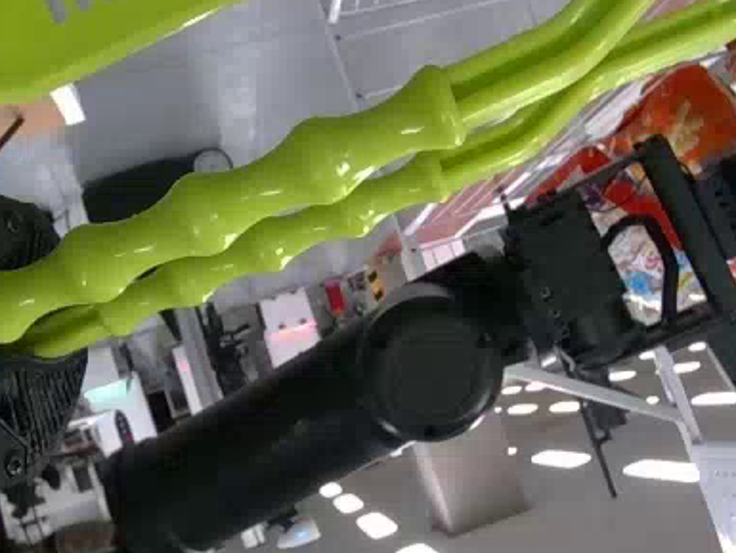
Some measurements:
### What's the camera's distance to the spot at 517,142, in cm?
Around 15 cm.

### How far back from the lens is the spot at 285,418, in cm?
Around 38 cm.

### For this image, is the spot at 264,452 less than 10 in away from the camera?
No.

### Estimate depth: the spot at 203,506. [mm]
Around 372 mm.

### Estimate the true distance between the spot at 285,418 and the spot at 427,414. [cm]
Around 7 cm.

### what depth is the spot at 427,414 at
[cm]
Around 36 cm.

